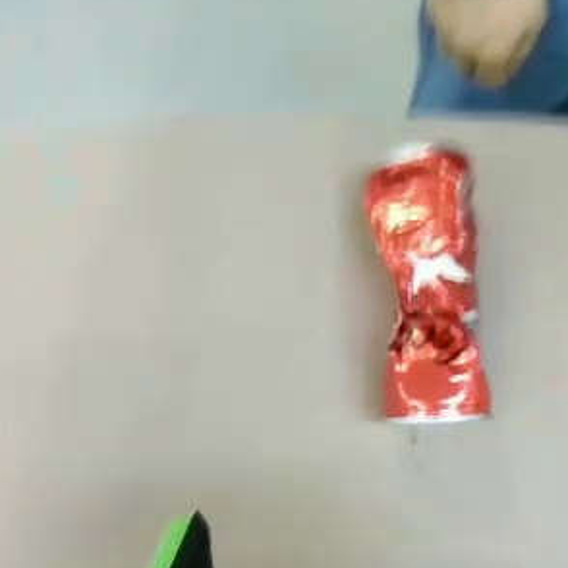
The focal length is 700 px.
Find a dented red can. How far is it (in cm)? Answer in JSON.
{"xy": [427, 288], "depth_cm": 30.2}
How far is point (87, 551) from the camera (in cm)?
31.6
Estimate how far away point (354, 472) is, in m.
0.34
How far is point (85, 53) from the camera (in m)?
1.13
